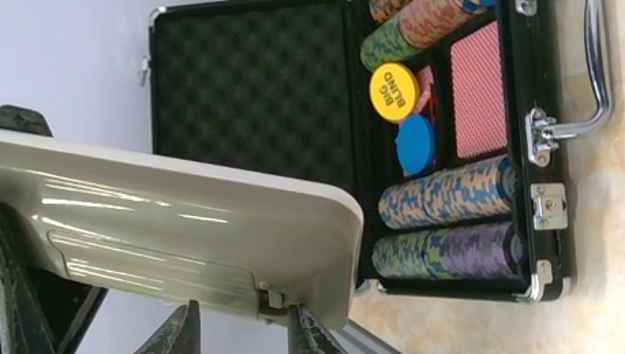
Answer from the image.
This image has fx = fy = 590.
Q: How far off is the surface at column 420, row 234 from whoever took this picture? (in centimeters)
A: 48.0
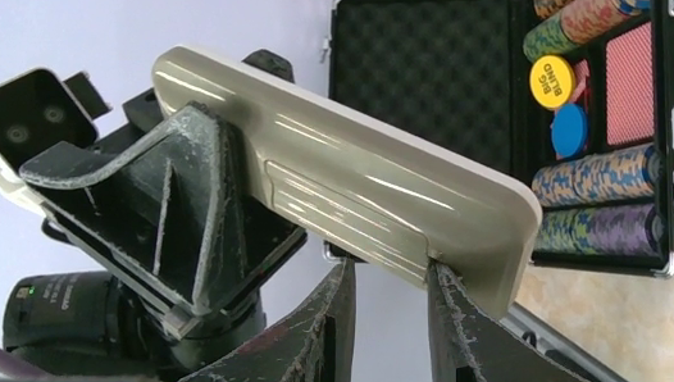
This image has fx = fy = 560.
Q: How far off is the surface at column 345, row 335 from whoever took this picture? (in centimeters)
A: 12.1
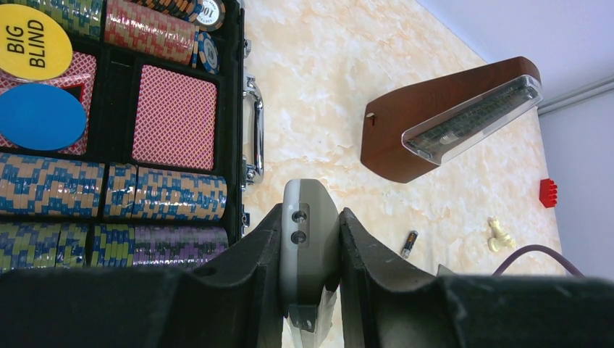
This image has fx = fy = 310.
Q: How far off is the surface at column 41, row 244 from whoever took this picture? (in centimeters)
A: 18.6
